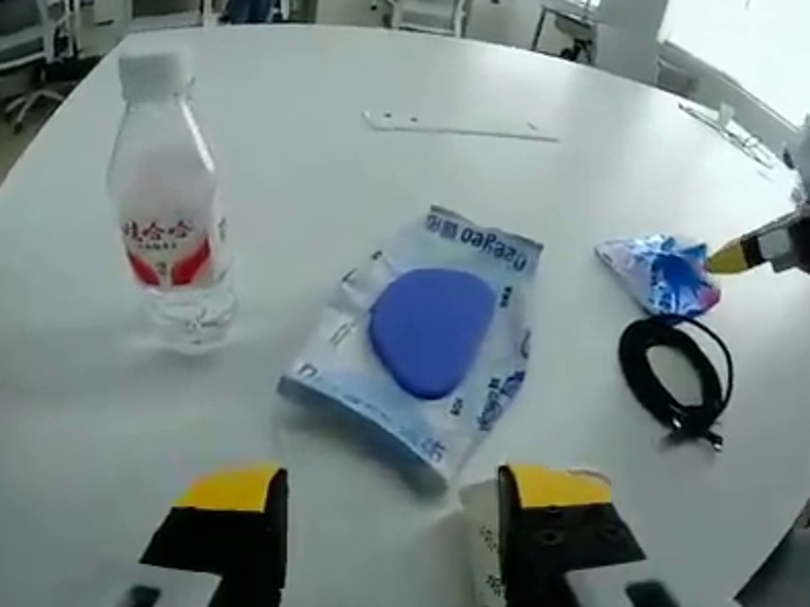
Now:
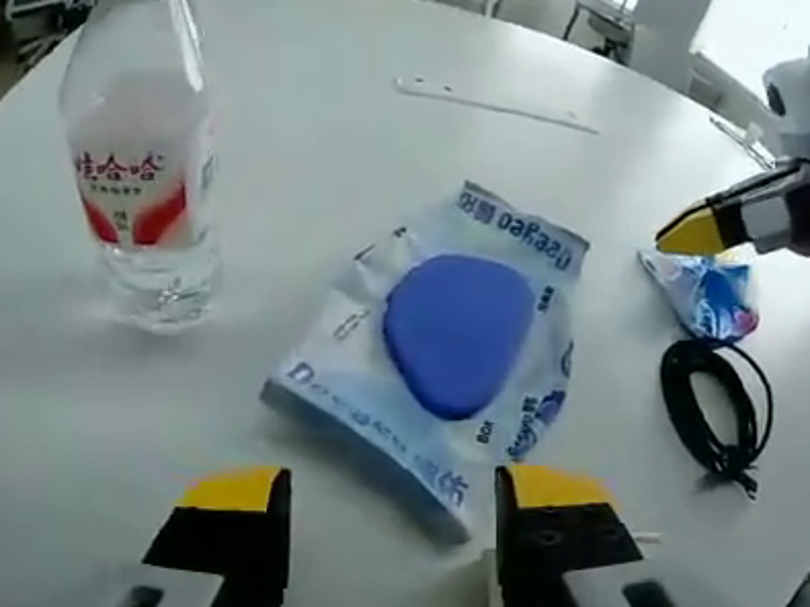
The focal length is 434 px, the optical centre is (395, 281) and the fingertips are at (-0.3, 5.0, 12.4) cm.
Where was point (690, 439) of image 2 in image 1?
[651, 404]
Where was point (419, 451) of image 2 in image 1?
[403, 424]
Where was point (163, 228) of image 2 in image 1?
[194, 271]
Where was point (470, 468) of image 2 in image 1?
[447, 435]
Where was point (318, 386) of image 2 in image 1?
[321, 379]
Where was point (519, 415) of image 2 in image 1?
[485, 391]
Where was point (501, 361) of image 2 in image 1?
[468, 351]
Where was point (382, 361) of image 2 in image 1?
[370, 358]
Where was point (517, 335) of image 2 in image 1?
[481, 328]
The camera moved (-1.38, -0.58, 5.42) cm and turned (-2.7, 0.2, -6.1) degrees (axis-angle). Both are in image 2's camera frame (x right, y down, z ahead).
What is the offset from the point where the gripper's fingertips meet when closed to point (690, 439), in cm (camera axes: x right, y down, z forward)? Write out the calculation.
In image 1: (651, 404)
Lens distortion: too large to triangulate
Depth by eye: about 21.3 cm
Right of the camera: about 18.6 cm
Down from the camera: about 9.9 cm
Offset = (right, down, depth) - fingertips = (18.6, 9.9, 21.3) - (-0.3, 5.0, 12.4) = (18.9, 4.9, 8.9) cm
Between the fingers? no
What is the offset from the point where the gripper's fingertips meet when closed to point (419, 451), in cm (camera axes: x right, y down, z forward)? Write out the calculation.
In image 1: (403, 424)
Lens distortion: too large to triangulate
Depth by eye: about 17.1 cm
Right of the camera: about 1.0 cm
Down from the camera: about 7.1 cm
Offset = (right, down, depth) - fingertips = (1.0, 7.1, 17.1) - (-0.3, 5.0, 12.4) = (1.3, 2.1, 4.7) cm
Between the fingers? no
